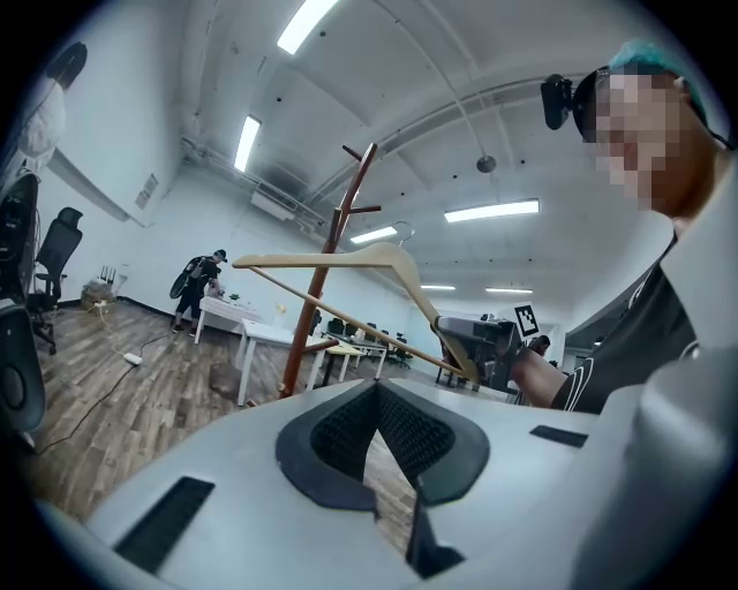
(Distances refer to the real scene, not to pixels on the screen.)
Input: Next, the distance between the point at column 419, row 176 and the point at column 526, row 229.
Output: 2.42 m
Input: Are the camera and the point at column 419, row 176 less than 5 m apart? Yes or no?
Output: yes
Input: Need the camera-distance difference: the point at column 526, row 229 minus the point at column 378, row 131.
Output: 0.94 m
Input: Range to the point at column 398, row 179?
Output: 2.65 m
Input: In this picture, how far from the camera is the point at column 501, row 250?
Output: 3.68 m
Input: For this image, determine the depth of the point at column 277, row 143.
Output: 2.07 m
